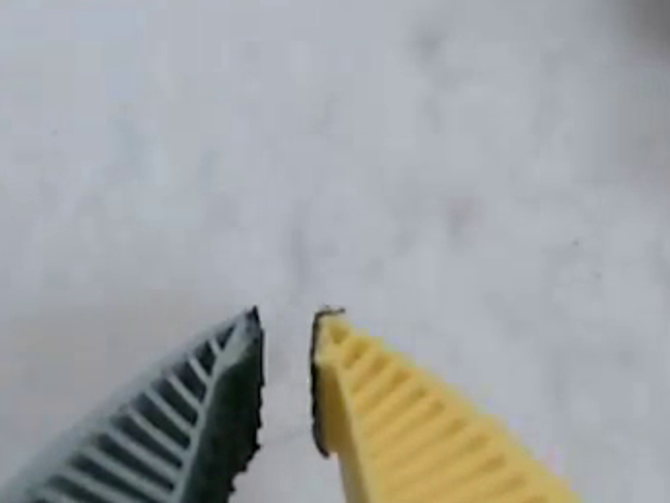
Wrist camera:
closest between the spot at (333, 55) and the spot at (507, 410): the spot at (507, 410)
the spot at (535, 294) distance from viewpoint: 18.6 centimeters
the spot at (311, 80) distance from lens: 21.0 centimeters
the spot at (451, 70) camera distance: 21.0 centimeters
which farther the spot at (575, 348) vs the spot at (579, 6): the spot at (579, 6)
